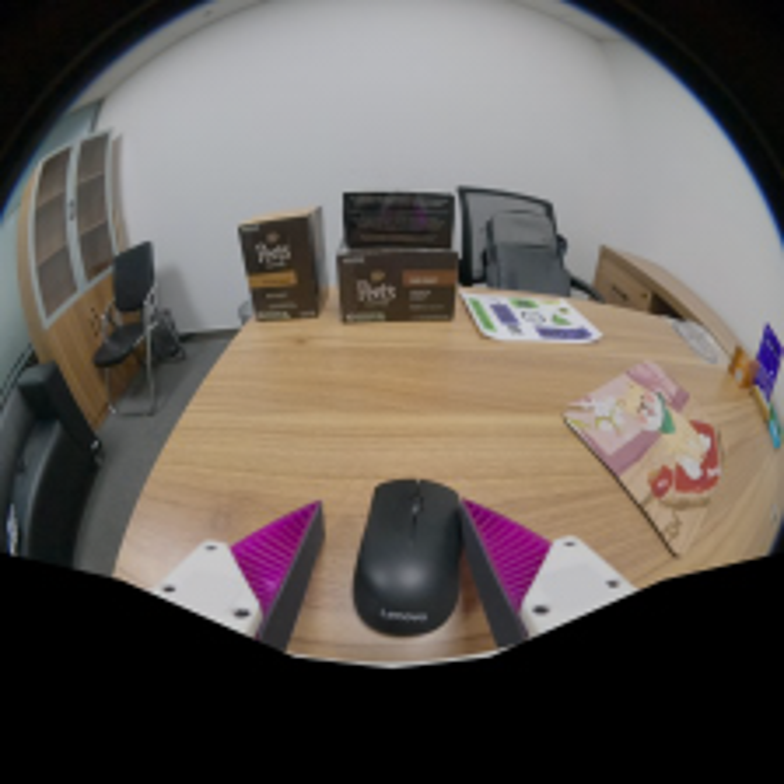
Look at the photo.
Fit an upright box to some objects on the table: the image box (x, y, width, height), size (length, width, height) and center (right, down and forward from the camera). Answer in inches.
black computer mouse: [354, 480, 108, 157]; [3.8, 2.3, 1.5]; [0.4, 3.7, 6.2] in

